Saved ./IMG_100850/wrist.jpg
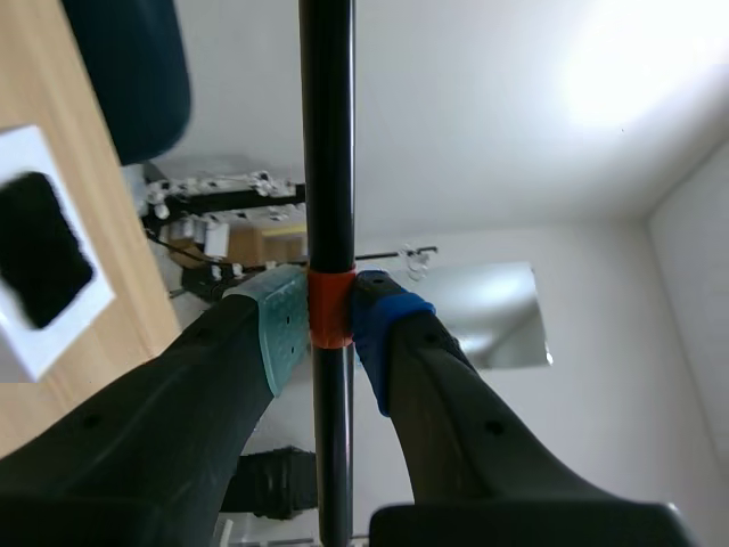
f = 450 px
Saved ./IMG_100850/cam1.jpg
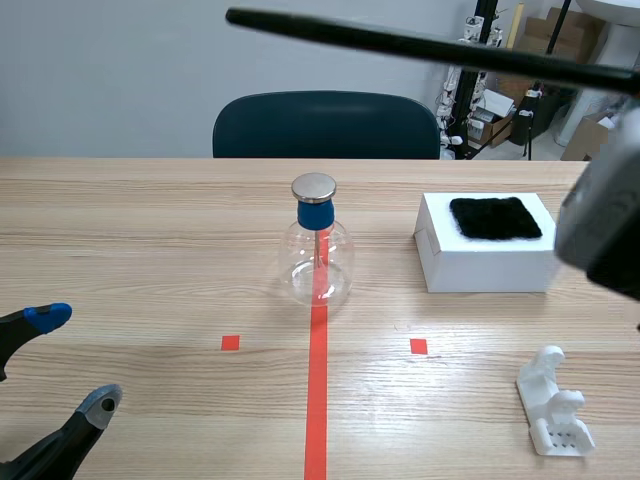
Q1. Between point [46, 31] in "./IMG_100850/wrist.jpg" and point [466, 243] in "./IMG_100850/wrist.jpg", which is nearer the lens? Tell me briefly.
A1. It's point [46, 31] in "./IMG_100850/wrist.jpg".

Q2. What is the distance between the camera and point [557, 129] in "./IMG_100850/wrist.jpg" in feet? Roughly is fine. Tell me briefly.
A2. About 6 feet from the camera.

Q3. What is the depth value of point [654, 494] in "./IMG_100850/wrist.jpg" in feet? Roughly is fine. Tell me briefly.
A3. Approximately 7 feet.

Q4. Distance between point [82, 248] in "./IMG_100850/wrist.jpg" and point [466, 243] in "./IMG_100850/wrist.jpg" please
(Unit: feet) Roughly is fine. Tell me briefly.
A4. Best guess: 8 feet.

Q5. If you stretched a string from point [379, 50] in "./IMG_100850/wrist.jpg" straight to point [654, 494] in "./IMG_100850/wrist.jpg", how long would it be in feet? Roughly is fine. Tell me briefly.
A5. 8 feet

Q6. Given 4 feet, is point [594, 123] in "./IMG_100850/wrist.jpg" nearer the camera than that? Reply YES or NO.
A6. NO

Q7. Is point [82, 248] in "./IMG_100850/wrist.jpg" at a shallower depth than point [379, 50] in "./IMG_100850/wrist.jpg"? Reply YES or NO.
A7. YES

